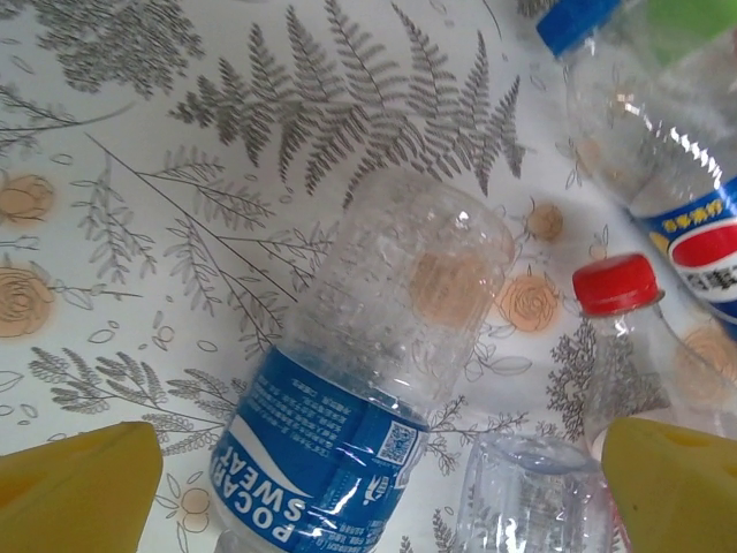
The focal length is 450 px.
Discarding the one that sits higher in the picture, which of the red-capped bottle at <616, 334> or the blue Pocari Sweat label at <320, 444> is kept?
the blue Pocari Sweat label

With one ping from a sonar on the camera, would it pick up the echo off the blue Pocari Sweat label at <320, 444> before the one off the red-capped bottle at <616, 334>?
yes

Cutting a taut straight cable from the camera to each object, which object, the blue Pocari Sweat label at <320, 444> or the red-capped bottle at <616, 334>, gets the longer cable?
the red-capped bottle

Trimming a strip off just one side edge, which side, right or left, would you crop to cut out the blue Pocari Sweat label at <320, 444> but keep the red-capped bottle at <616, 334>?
left

